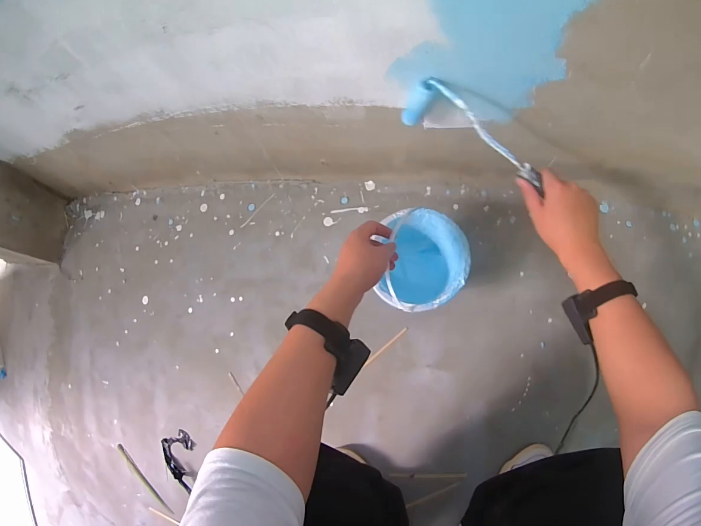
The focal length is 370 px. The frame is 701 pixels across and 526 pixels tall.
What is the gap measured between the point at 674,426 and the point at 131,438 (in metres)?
1.103

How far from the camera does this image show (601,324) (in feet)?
1.119

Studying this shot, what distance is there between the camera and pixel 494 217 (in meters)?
0.740

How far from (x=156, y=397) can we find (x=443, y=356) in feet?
2.319

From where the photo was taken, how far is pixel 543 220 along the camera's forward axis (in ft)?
1.416

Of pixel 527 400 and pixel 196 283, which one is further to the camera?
pixel 196 283

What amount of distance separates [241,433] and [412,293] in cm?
50.3

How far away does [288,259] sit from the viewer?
801 mm

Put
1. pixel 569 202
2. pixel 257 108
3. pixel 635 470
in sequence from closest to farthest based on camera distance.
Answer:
1. pixel 635 470
2. pixel 569 202
3. pixel 257 108

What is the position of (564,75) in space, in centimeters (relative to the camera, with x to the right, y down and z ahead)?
(25.8, -24.3, 36.3)

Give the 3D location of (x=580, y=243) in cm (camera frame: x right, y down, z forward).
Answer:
(28.1, -2.7, 39.1)

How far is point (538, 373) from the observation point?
2.175ft

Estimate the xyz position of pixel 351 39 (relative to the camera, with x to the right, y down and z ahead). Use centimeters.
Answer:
(-0.9, -26.1, 37.5)

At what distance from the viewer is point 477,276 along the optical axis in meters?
0.744

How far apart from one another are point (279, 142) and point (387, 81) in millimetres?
278

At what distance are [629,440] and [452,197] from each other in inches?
23.74

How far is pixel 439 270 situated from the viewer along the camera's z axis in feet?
2.332

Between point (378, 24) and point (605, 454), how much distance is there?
0.605 meters

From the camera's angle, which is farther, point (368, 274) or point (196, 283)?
point (196, 283)

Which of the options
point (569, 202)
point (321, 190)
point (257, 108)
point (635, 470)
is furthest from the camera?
point (321, 190)

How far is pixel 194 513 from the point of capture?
212mm

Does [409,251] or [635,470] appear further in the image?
[409,251]

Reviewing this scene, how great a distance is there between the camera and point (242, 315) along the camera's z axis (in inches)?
31.22
